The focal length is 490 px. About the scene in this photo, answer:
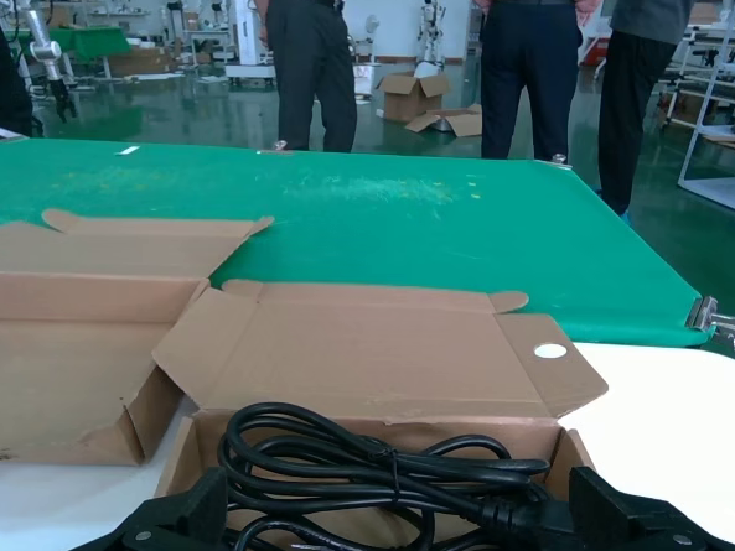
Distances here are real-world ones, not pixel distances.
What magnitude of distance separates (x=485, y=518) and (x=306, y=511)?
9.2cm

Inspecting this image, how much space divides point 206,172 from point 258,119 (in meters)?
3.41

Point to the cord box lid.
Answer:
[367,351]

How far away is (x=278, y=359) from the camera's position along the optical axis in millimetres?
372

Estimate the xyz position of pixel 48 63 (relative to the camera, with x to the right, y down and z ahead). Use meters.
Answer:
(-1.706, -1.135, 2.600)

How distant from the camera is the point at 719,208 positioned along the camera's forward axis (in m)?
2.48

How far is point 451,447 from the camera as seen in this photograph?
0.27 meters

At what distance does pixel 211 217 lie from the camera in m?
0.68

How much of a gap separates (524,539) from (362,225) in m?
0.47

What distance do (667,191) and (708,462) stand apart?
2.84 metres

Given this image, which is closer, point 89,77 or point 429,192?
point 429,192

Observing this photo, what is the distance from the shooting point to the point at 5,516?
296 mm

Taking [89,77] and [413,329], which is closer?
[413,329]

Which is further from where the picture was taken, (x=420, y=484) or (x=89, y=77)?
(x=89, y=77)

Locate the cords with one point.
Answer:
[343,462]

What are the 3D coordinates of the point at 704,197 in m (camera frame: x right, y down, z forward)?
(1.826, -0.423, 2.605)

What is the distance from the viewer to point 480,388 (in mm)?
345

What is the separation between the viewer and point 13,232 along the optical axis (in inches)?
22.15

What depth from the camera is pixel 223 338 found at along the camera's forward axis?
387 millimetres
